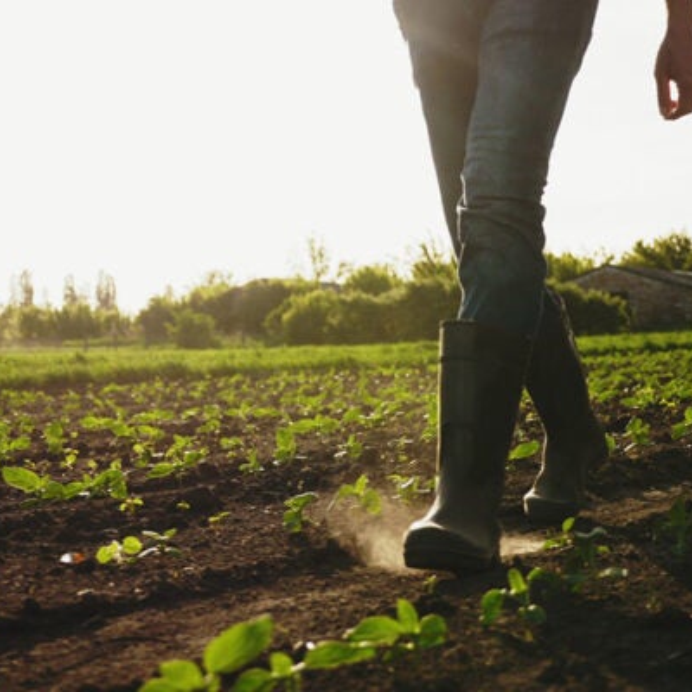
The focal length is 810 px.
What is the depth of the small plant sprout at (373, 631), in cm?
107.1
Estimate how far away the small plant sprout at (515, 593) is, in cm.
128.9
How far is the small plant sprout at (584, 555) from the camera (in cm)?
158.1
